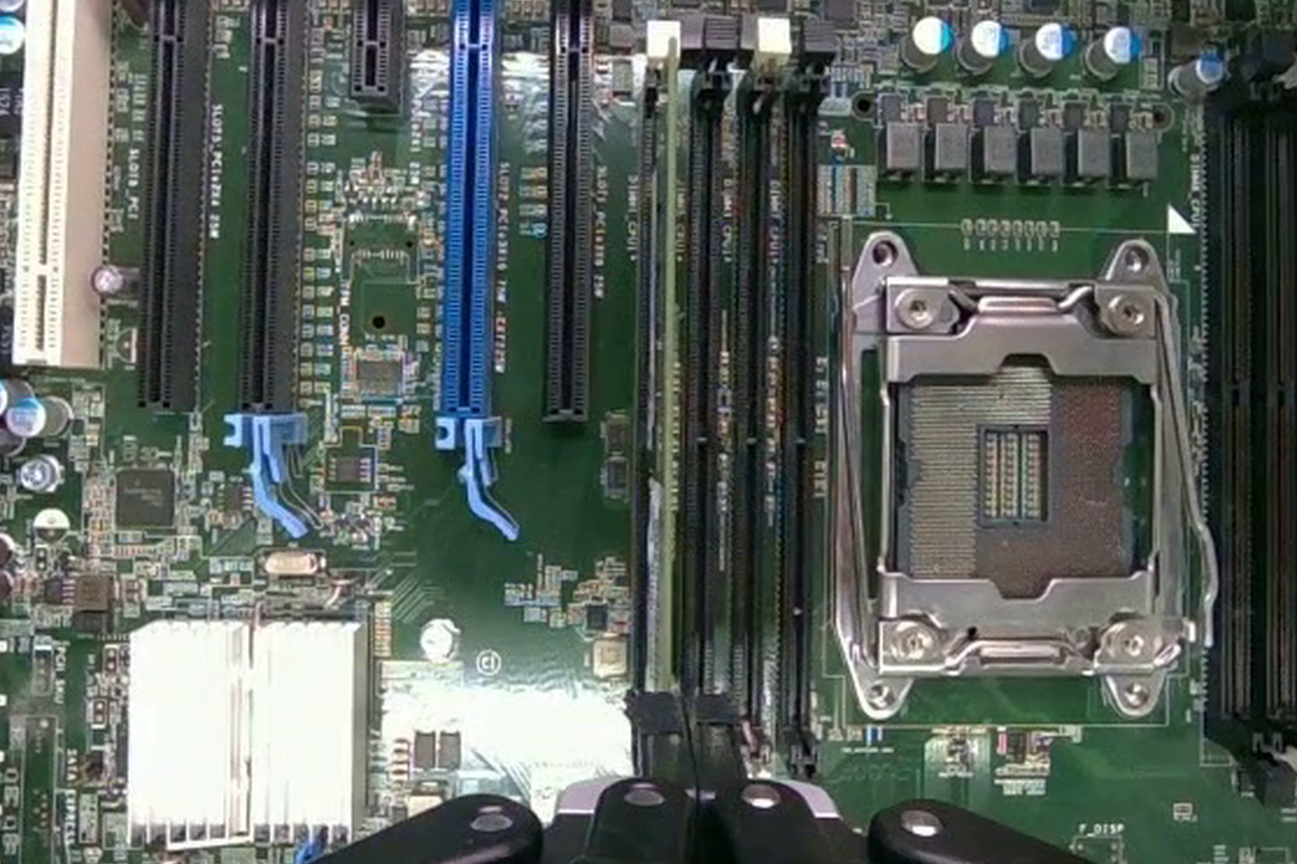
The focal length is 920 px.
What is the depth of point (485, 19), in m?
0.190
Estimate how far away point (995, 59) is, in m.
0.200
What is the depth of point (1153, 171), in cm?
19.7
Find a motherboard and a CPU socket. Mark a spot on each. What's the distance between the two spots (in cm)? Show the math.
Motherboard: at (525, 278), depth ~ 19.5 cm
CPU socket: at (1021, 534), depth ~ 19.5 cm
Gap across the image ~ 11.9 cm
Depth gap = 19.5 - 19.5 = 0.0 cm
Straight-line distance = sqrt(gap across the image**2 + depth gap**2) = sqrt(11.9**2 + 0.0**2) = 11.9 cm
